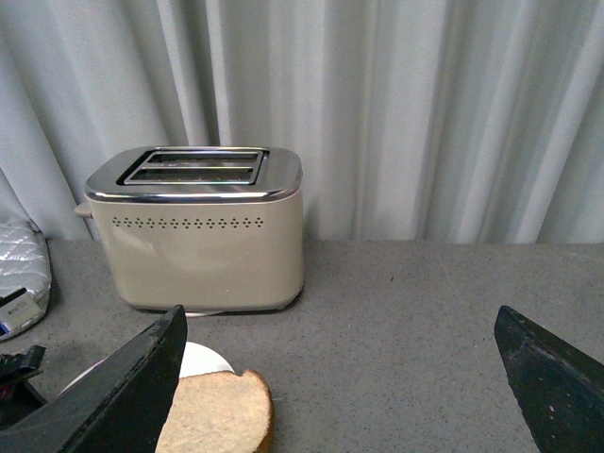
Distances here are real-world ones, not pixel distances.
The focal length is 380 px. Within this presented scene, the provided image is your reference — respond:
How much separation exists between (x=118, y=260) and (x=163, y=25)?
0.317m

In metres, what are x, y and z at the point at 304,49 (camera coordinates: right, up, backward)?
(0.002, 0.255, -0.525)

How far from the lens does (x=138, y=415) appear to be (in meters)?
0.075

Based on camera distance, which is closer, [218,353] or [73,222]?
[218,353]

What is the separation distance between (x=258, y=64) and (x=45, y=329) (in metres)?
0.468

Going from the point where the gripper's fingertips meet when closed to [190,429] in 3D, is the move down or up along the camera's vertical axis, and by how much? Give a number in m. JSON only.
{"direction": "down", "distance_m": 0.157}

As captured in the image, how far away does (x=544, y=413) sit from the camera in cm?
8.2

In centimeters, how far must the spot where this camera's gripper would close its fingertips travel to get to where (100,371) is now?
5.5

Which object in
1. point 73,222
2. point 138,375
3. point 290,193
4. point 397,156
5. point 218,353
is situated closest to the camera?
point 138,375

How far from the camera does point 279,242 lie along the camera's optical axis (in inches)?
17.25

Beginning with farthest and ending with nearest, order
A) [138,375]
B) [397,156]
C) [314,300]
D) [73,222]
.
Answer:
[73,222]
[397,156]
[314,300]
[138,375]

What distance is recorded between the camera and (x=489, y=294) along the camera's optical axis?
53.1 centimetres

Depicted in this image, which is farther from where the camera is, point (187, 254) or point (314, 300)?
point (314, 300)

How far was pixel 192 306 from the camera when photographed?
483 millimetres

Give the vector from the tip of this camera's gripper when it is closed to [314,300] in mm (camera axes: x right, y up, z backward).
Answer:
(9, -74, -422)

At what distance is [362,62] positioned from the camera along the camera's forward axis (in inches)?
21.69

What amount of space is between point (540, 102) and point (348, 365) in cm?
47.2

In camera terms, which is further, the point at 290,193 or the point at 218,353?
the point at 218,353

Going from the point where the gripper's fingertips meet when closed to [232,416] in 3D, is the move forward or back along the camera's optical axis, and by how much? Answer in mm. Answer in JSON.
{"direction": "forward", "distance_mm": 240}

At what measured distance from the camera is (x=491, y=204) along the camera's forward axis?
0.639m

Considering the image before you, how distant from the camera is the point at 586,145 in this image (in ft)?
1.871

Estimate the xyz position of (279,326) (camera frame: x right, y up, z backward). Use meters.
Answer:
(-0.029, -0.121, -0.481)

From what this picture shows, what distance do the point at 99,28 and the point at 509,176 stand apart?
2.110ft

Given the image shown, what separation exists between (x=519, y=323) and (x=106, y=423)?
0.298 feet

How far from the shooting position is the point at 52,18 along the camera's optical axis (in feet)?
1.634

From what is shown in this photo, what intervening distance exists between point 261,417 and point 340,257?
32.3 centimetres

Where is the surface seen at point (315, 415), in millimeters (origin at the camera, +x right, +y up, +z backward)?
(13, -185, -375)
